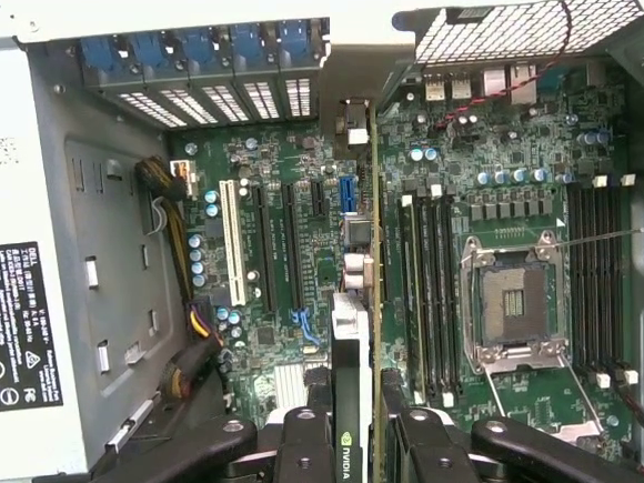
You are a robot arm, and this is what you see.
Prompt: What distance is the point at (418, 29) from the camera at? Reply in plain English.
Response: The point at (418, 29) has a depth from the camera of 193mm.

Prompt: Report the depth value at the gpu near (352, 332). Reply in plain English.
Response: The camera's distance to the gpu near (352, 332) comes out to 130mm.

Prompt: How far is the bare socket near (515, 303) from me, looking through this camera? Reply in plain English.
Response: Looking through the camera, the bare socket near (515, 303) is about 319mm away.

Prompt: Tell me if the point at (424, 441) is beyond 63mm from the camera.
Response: Yes.

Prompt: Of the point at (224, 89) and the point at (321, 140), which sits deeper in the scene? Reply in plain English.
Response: Between the point at (224, 89) and the point at (321, 140), the more distant from the lens is the point at (321, 140).

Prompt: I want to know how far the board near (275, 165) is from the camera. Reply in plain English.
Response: The estimated depth of the board near (275, 165) from the camera is 311mm.

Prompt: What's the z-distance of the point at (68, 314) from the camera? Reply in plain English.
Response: The camera sees the point at (68, 314) at a depth of 171mm.

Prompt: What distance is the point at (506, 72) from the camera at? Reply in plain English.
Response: The estimated depth of the point at (506, 72) from the camera is 281mm.

